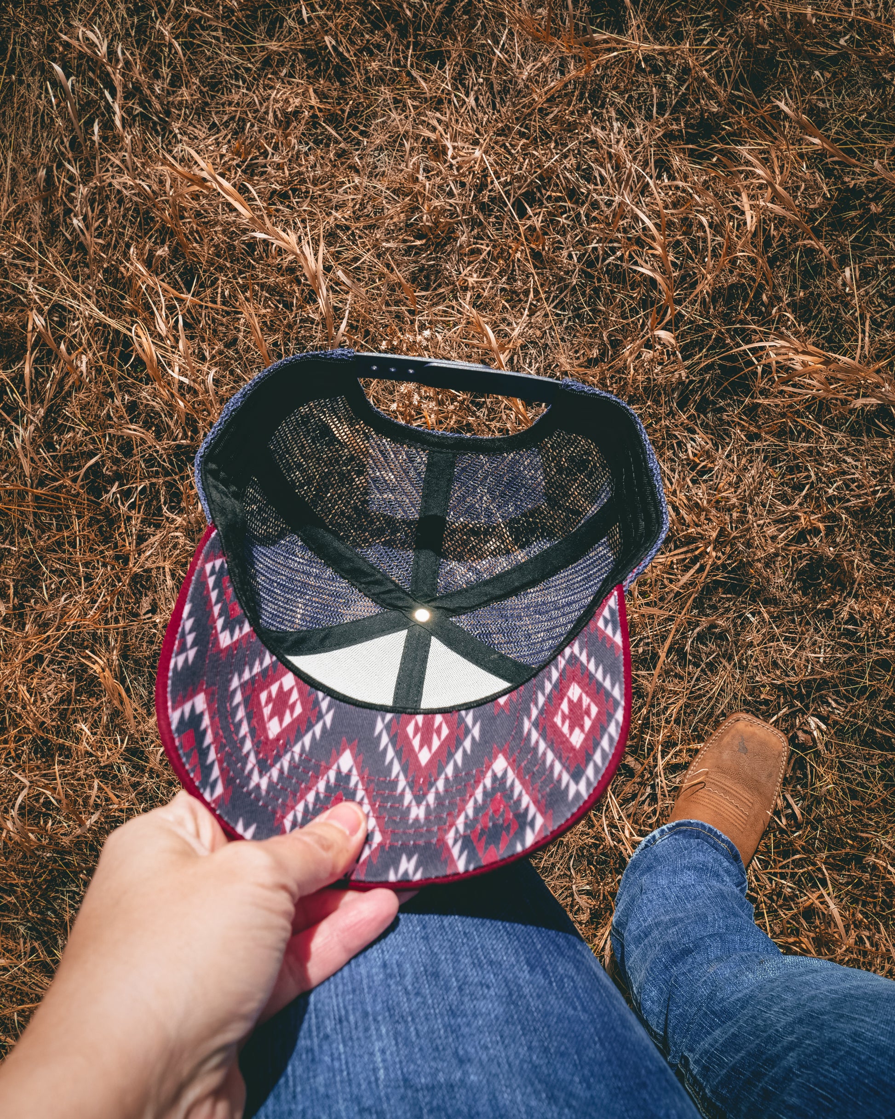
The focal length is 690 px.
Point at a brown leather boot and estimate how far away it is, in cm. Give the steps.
Position in the image: (735, 781)
Endpoints: (718, 830), (756, 719)
Size in the image = sqrt((756 - 718)^2 + (830 - 719)^2) = 117 px
Real size ≈ 12.0 cm
Distance from the camera = focal length * real size / size in the image = 690 * 12.0 / 117 = 70.8 cm
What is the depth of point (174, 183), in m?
0.700
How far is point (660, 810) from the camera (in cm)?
72.2
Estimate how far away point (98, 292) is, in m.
0.713
